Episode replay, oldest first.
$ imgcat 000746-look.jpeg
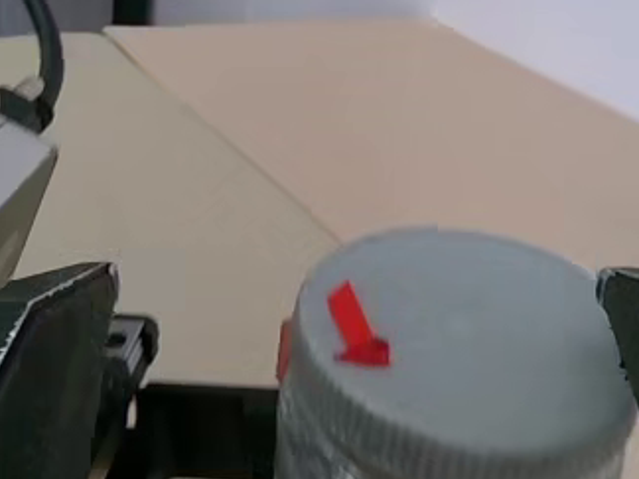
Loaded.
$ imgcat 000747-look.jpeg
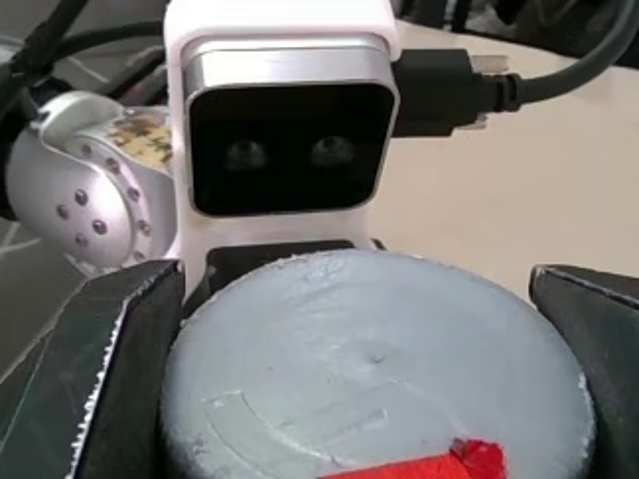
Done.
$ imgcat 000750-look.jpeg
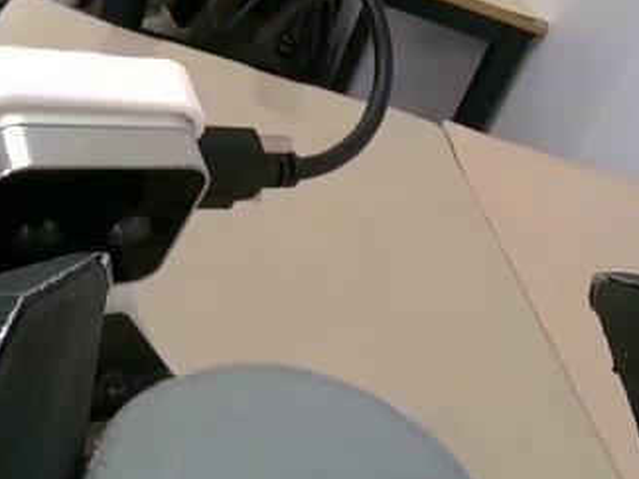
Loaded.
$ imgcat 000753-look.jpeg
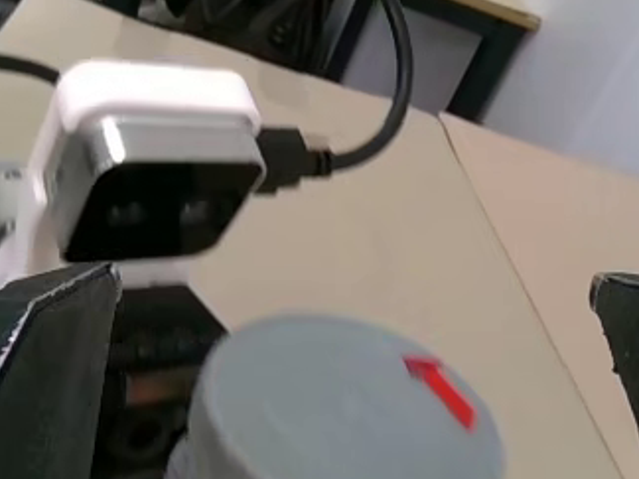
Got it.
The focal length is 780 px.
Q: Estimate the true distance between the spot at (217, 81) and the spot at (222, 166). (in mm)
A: 22 millimetres.
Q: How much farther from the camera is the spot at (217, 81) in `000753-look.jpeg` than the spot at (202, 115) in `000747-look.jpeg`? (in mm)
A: 37 millimetres.
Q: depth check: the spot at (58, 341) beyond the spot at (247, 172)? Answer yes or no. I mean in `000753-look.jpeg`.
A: No.
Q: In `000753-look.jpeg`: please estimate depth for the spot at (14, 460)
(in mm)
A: 68 millimetres.
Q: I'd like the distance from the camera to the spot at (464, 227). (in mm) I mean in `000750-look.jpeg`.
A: 614 millimetres.
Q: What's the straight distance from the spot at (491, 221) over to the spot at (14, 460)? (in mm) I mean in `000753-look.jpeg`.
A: 616 millimetres.
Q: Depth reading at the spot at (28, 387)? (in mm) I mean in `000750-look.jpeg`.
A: 70 millimetres.
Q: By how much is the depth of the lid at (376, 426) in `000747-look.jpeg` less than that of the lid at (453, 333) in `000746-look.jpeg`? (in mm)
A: 23 millimetres.
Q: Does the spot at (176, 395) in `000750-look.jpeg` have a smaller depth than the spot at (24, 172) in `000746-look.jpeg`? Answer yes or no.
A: Yes.
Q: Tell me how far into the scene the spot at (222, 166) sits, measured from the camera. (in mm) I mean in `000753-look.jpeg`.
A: 173 millimetres.
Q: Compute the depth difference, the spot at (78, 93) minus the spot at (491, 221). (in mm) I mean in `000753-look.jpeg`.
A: -497 millimetres.
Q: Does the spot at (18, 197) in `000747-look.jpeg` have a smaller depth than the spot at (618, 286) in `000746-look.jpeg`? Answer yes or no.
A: No.
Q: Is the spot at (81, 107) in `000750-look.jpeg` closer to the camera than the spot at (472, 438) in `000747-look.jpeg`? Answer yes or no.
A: No.
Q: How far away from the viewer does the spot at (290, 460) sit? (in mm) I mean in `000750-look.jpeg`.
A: 84 millimetres.
